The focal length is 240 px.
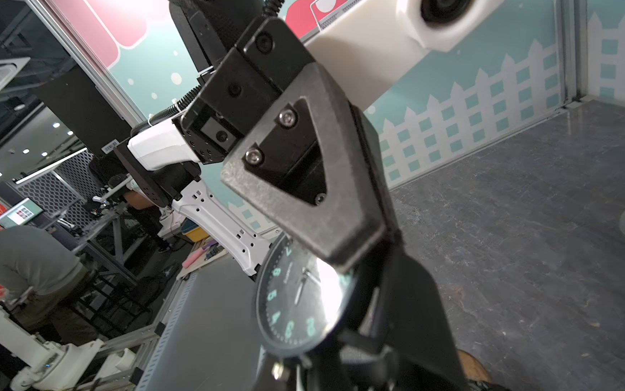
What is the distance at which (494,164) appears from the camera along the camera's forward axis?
583 millimetres

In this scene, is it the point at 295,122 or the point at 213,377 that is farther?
the point at 213,377

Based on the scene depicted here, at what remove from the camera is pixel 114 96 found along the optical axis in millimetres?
604

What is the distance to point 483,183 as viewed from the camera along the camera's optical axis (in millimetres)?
557

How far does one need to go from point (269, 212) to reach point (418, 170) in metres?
0.748

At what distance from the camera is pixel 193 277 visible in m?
0.856

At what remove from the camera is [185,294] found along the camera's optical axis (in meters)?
0.802

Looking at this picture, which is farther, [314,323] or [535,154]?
[535,154]

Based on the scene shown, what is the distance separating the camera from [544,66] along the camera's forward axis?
619 millimetres

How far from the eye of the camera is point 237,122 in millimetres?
115

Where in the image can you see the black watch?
(295, 301)

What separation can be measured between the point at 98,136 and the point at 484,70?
1.110 meters

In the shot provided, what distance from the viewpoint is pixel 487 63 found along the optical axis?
61.1 centimetres

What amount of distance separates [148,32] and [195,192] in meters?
0.428

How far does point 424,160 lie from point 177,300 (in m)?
0.895

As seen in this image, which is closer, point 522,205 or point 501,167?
point 522,205

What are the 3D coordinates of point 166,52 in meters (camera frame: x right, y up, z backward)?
(-0.369, 0.335, -0.567)

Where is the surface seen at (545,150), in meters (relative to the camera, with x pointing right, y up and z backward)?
(0.493, 0.091, -0.542)
